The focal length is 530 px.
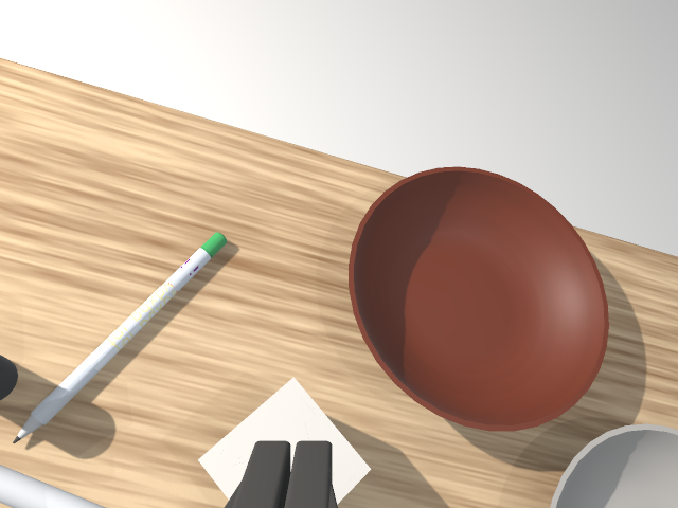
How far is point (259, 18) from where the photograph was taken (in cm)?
120.7

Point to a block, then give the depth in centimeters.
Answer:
(283, 424), 23.2 centimeters

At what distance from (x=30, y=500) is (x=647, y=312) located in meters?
0.376

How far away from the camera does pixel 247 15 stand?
1.204 meters

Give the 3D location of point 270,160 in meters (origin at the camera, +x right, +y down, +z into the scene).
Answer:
(-0.045, -0.061, 0.344)

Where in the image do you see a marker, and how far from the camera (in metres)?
(36, 493), 0.237 metres

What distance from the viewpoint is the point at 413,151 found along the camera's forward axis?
3.772 feet

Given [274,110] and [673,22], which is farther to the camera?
[673,22]

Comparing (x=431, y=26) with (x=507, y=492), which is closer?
(x=507, y=492)

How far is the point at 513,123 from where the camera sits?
4.073ft

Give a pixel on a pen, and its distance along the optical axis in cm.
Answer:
(120, 338), 27.4 cm

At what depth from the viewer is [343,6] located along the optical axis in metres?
1.276

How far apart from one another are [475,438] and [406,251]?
0.384 ft

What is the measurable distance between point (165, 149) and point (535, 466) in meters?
0.292

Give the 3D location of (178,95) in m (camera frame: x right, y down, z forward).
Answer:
(-0.330, -0.325, 1.083)

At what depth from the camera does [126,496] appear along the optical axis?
0.837 feet

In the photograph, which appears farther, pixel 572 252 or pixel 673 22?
pixel 673 22

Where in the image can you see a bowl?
(478,298)

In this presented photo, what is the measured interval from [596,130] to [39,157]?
4.230 ft

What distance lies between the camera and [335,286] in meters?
0.319

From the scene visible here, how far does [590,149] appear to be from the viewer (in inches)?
49.57
